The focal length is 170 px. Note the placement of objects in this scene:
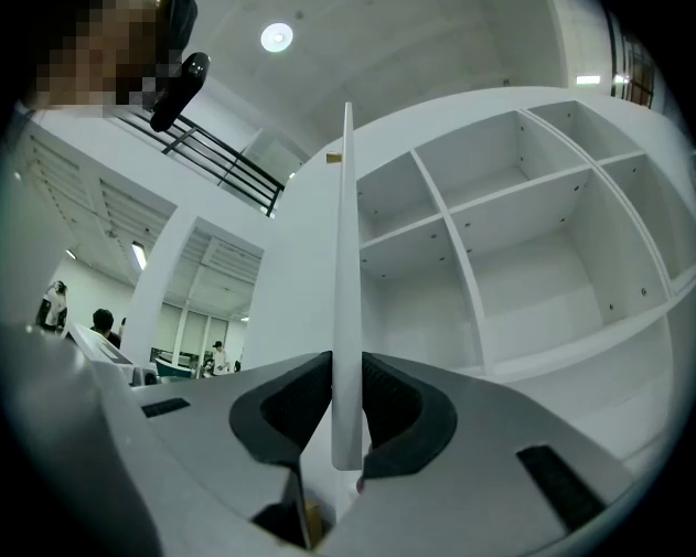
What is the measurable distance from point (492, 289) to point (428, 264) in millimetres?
203

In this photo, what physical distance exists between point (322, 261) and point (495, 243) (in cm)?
78.4

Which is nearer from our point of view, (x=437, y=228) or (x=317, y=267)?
(x=437, y=228)

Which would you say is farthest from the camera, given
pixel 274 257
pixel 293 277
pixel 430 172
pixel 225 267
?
pixel 225 267

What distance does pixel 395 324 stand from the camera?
0.52 meters

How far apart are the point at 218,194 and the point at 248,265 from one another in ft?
3.81

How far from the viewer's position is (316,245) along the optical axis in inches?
40.57

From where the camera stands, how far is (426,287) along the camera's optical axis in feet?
1.65

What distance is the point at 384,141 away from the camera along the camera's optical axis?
3.242 ft

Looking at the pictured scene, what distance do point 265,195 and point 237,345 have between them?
5.51 meters

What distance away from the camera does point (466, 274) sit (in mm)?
244

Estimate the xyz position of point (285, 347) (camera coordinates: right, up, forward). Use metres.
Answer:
(-0.359, -0.400, 0.885)

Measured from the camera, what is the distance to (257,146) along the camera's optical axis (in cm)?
273.4

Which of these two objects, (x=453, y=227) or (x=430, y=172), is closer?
(x=453, y=227)

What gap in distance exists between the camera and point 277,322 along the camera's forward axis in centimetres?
102.2

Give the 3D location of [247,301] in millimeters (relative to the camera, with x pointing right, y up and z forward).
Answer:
(-2462, -580, 3721)

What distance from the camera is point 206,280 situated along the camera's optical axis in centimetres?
269.1

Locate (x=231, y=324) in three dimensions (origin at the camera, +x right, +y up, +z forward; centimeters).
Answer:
(-424.2, -170.8, 524.0)

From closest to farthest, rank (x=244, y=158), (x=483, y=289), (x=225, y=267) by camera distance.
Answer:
(x=483, y=289)
(x=244, y=158)
(x=225, y=267)

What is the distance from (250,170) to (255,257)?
1.32 metres

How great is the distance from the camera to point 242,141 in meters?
2.09

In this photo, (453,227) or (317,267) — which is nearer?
(453,227)

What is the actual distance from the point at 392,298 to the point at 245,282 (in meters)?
2.97
